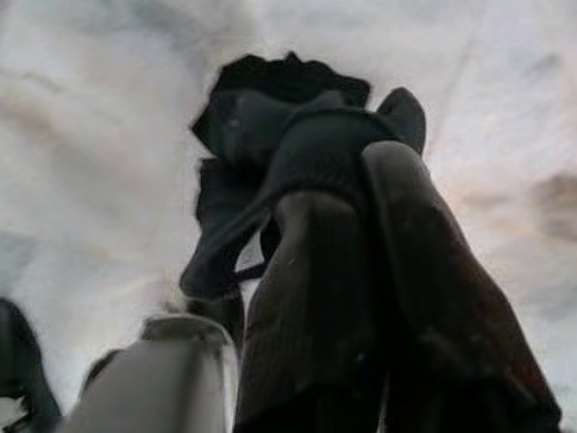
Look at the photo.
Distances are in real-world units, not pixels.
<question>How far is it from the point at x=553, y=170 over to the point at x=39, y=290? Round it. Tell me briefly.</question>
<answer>72 cm or so.</answer>
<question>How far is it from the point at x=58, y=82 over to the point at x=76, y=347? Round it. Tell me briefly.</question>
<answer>35 cm or so.</answer>
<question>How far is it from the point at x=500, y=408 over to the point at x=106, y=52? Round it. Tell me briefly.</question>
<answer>67 cm or so.</answer>
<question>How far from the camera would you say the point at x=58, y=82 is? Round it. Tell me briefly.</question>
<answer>Somewhere near 63 cm.</answer>
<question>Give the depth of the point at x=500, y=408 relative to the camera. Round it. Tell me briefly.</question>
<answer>The depth is 7 cm.</answer>
